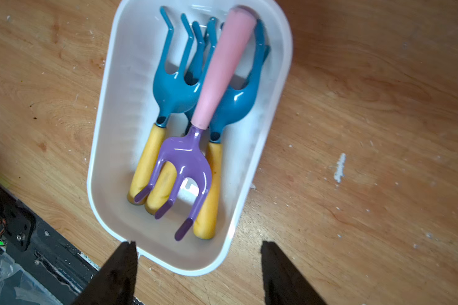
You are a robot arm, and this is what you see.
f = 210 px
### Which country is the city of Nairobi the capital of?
Nairobi is the capital of Kenya.

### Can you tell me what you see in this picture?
A white plastic tub on a wooden surface holds several small toy-like garden forks with teal or purple heads and yellow or pink handles.

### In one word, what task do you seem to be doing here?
Tidying

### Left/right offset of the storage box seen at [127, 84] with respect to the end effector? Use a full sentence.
With respect to the gripper tips, the lateral displacement of the storage box seen at [127, 84] is 86 millimeters to the left.

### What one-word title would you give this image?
Forks

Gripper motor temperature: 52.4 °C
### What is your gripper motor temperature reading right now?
My gripper motor temperature is 52.4 °C.

